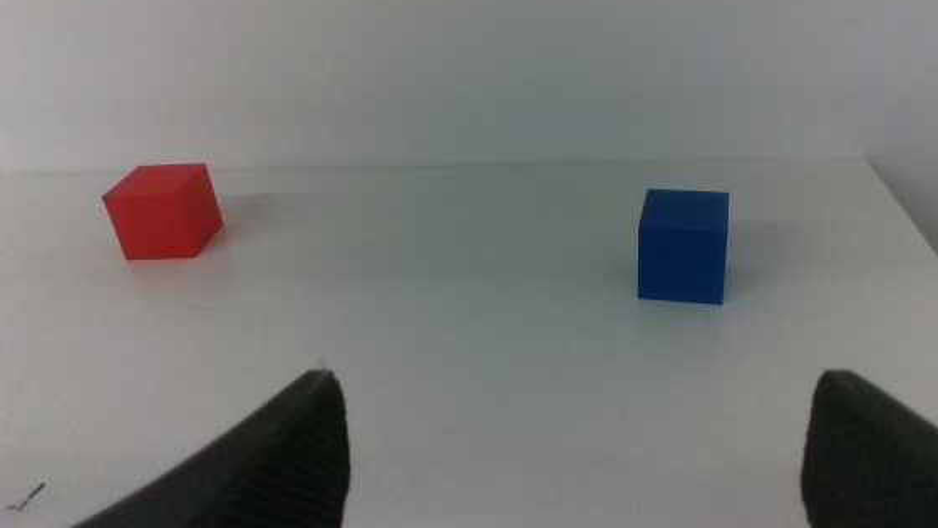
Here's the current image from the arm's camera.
- sideways alignment to the blue cube located at (687, 215) (mm; use signs: + is left): -80
- the blue cube located at (687, 215) forward separation from fingertips along the gripper's axis (mm): 316
